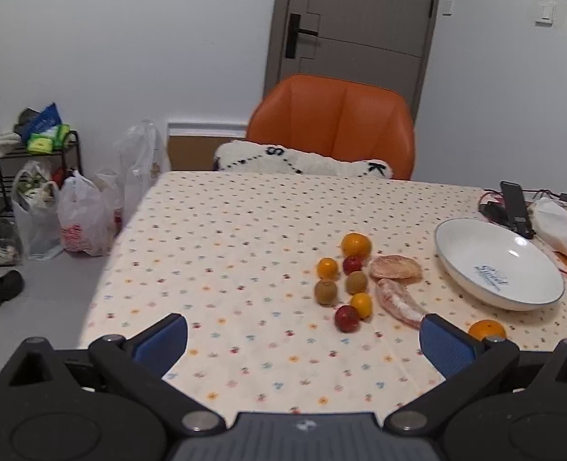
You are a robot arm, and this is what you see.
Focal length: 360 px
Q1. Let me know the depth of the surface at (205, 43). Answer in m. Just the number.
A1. 1.546

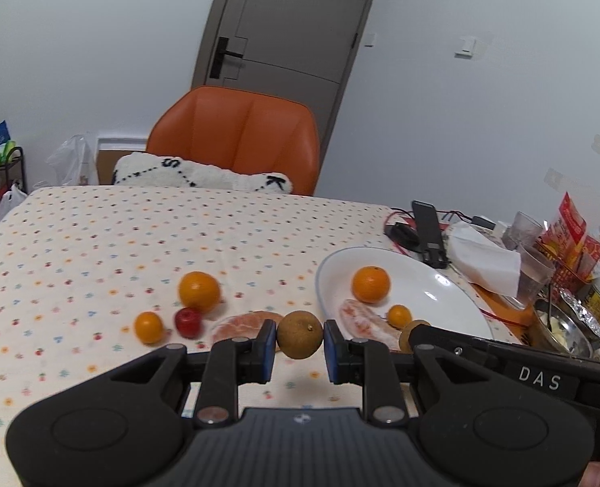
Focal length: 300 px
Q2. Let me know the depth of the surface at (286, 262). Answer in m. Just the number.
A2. 0.357

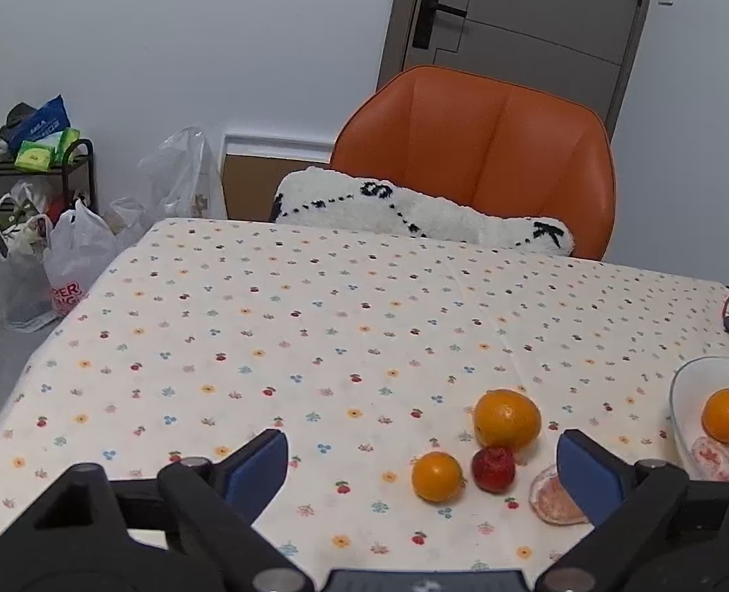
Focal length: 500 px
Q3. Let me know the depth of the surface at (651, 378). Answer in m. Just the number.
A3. 0.344

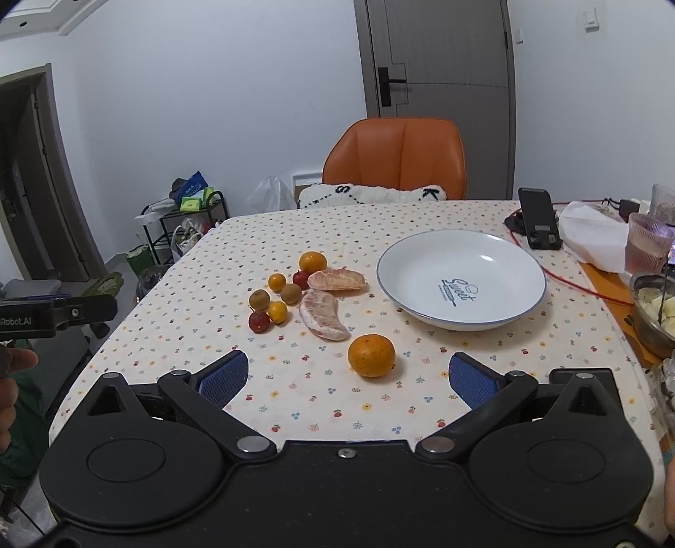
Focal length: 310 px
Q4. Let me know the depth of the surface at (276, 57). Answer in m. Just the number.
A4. 1.455

